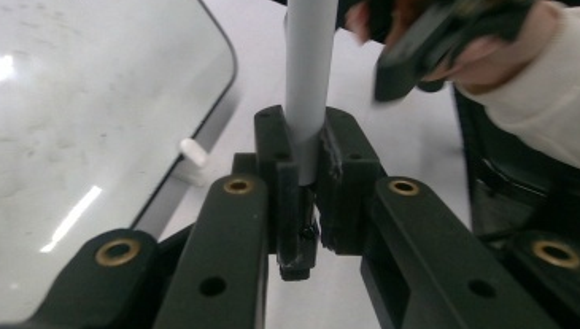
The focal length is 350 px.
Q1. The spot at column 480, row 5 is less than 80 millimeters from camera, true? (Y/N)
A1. N.

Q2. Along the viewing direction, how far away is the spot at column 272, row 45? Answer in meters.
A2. Maybe 0.390 meters.

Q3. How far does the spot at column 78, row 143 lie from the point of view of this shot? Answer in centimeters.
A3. Estimated at 16.8 centimeters.

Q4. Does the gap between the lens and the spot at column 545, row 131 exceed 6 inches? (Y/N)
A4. Y.

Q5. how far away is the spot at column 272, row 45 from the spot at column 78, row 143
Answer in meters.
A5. Approximately 0.269 meters.

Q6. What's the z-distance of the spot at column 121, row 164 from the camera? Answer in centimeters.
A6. About 18.5 centimeters.

